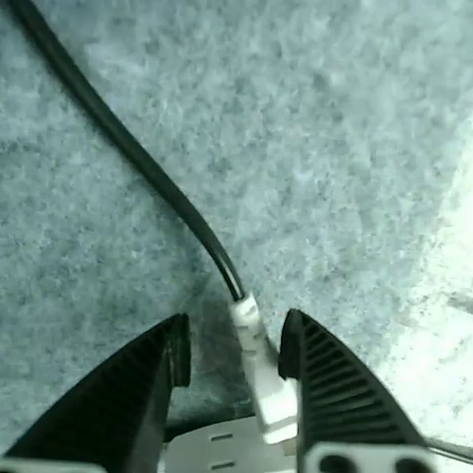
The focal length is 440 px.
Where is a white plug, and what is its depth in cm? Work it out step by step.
Pixel: (274, 398)
Edge pixels: (247, 297), (286, 438)
Apparent size = √((286 - 247)² + (438 - 297)²) = 146 px
Actual size ≈ 4.1 cm
Depth = focal length × actual size / apparent size = 440 × 4.1 / 146 = 12.4 cm
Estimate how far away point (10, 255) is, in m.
0.124
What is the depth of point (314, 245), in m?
0.132
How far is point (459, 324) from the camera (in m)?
0.147
